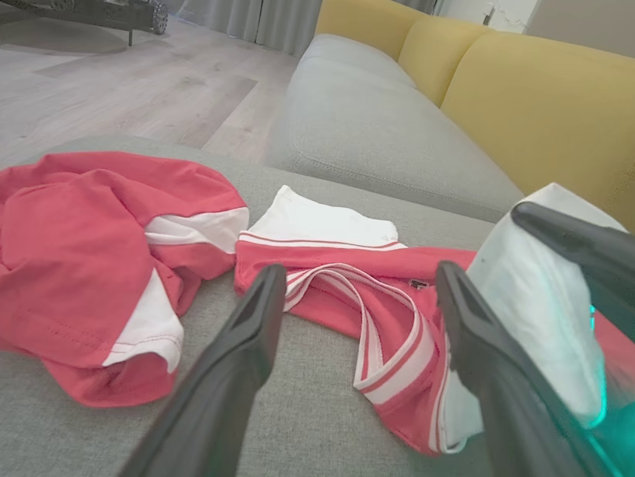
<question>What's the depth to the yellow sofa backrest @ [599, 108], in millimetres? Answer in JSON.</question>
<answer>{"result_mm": 674}</answer>
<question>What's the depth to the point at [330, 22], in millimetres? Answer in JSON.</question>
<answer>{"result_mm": 2353}</answer>
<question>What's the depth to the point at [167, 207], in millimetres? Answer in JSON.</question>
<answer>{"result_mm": 277}</answer>
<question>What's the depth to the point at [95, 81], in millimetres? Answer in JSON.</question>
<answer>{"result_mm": 1521}</answer>
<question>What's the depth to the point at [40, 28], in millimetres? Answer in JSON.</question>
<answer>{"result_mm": 1900}</answer>
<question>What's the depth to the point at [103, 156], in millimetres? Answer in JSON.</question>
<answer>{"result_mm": 324}</answer>
